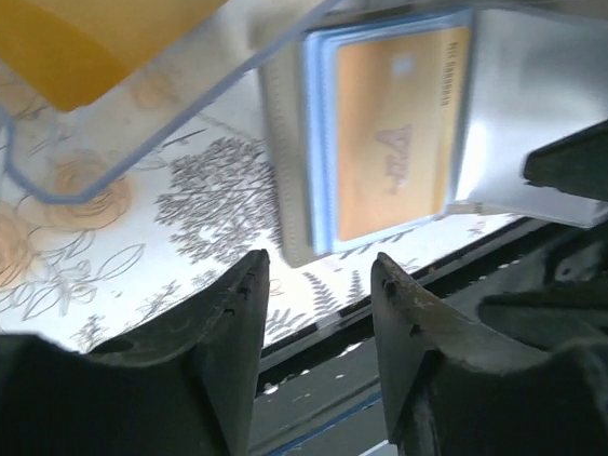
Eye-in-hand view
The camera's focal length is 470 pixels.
Sideways move to line up with the card holder at column 300, row 212, please. Report lengths in millimeters.
Answer: left by 8 mm
With 90 mm more along my pointing direction, would I still be short of the card holder at column 300, row 212?
(A) Yes (B) No
Answer: (B)
